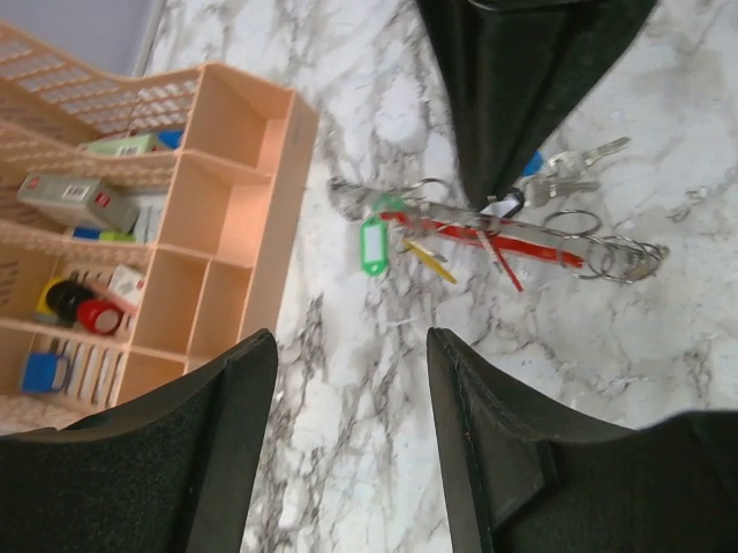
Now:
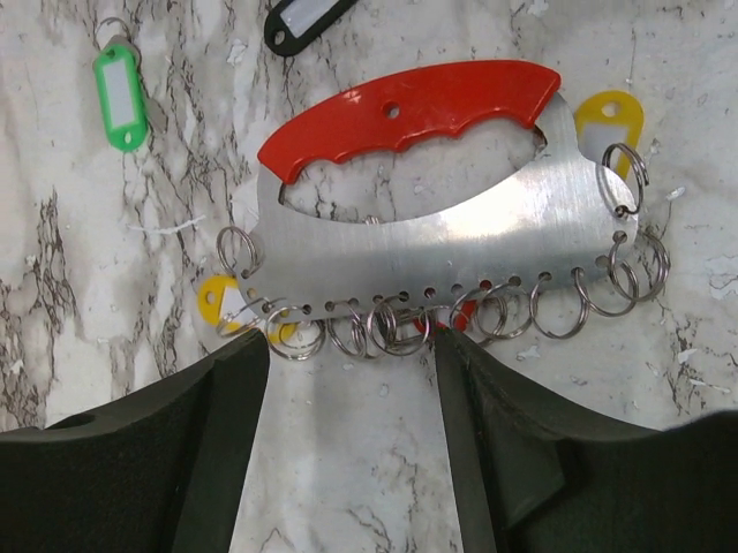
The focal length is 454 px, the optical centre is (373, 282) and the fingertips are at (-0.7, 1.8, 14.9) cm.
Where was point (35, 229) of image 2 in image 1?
[305, 314]
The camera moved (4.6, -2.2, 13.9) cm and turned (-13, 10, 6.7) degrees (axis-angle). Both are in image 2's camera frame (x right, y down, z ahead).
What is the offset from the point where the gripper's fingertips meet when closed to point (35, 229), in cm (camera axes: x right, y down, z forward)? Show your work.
In image 1: (305, 314)
Lens distortion: small
Without the rotation = (305, 314) rotated by (13, -10, -6.7) degrees = (218, 222)
Disparity in x = 218 - 35 = 183 px
Pixels from centre = 218 - 373 = -155 px
Depth = (focal length * move right - pixels from centre * move ahead) / disparity = (454 * 4.6 - (-155) * 13.9) / 183 = (2088.4 - (-2154.5)) / 183 = 4242.9 / 183 = 23.2 cm
Right of the camera ~ -17.6 cm
Down from the camera ~ -2.7 cm
From the fingertips = (right, down, depth) - fingertips = (-17.6, -2.7, 23.2) - (-0.7, 1.8, 14.9) = (-16.9, -4.5, 8.3) cm
Is that point where the fingertips would close? no
